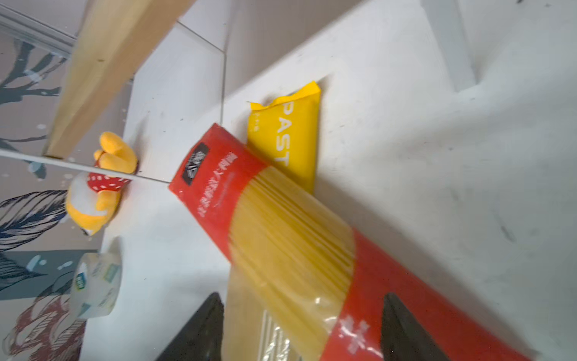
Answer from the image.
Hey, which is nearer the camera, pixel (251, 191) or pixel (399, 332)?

Pixel (399, 332).

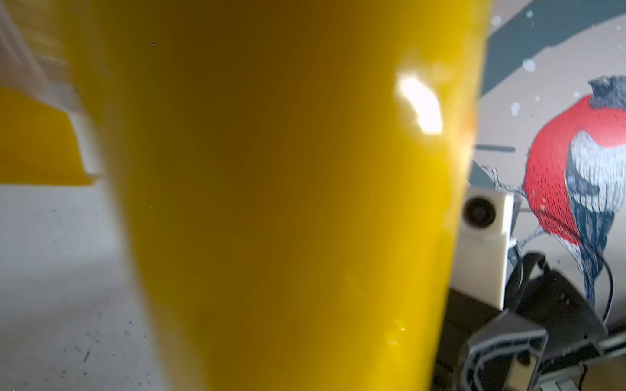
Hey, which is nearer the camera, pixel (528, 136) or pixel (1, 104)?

Pixel (1, 104).

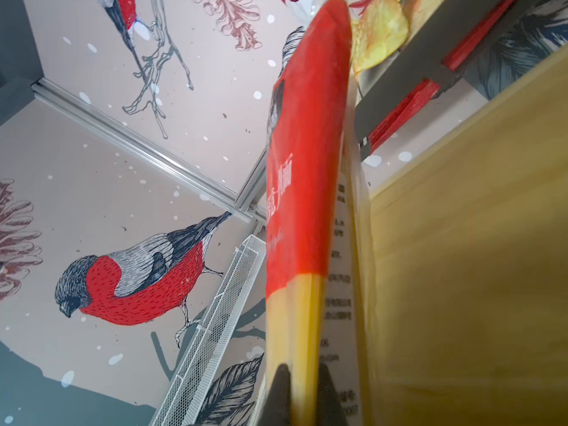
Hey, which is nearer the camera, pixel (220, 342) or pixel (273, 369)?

Pixel (273, 369).

